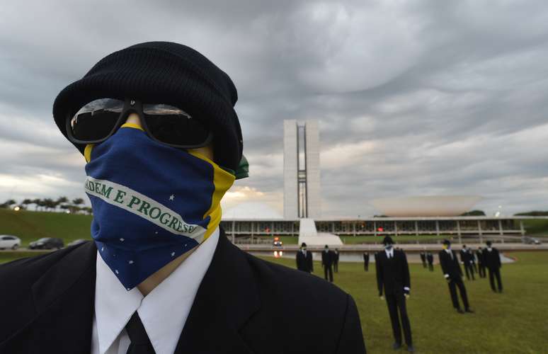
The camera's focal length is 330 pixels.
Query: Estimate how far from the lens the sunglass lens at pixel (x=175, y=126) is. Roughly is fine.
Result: 13 in.
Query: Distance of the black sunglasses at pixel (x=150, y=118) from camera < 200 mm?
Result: No.
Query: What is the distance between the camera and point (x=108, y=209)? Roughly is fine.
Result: 12 in.
